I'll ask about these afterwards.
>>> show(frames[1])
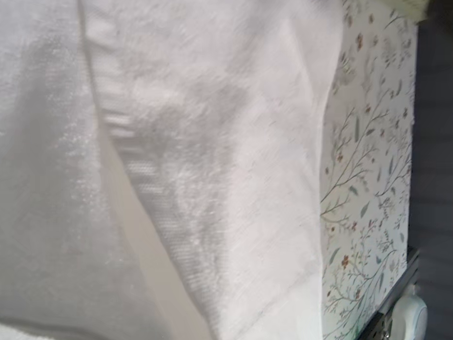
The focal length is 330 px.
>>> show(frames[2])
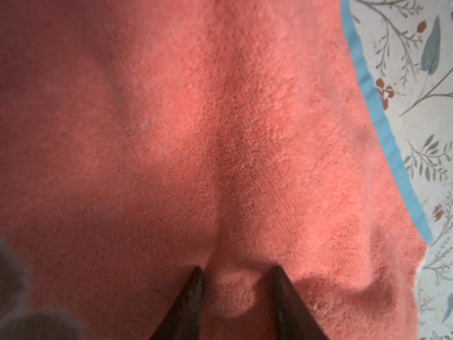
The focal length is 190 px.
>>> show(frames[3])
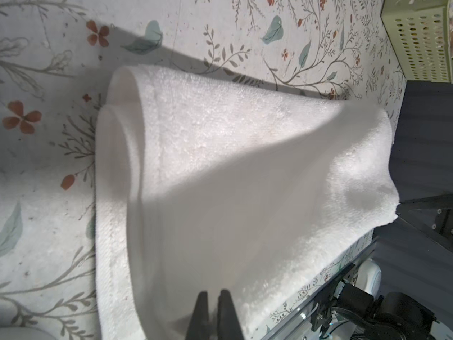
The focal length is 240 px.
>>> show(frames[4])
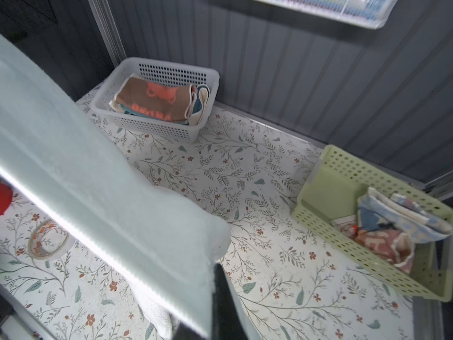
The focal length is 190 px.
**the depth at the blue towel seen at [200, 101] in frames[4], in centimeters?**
About 60.0 centimetres

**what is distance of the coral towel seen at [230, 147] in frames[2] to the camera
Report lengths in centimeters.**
About 8.5 centimetres

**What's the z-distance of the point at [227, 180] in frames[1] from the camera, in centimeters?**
About 26.0 centimetres

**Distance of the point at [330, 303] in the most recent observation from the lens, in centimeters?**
About 42.9 centimetres

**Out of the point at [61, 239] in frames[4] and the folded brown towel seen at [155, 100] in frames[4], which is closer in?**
The point at [61, 239] in frames[4]

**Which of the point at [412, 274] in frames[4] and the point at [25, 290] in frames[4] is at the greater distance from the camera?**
The point at [412, 274] in frames[4]

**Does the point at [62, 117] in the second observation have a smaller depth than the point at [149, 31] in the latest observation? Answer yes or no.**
Yes

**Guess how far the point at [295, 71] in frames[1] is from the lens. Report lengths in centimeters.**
About 32.4 centimetres

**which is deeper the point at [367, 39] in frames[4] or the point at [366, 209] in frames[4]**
The point at [366, 209] in frames[4]

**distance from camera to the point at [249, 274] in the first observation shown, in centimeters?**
About 29.1 centimetres

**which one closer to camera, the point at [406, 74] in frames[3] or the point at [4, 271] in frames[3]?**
The point at [4, 271] in frames[3]

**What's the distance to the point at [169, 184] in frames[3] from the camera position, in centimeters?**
About 15.2 centimetres

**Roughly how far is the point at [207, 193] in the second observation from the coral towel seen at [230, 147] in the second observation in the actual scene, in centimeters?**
About 2.3 centimetres

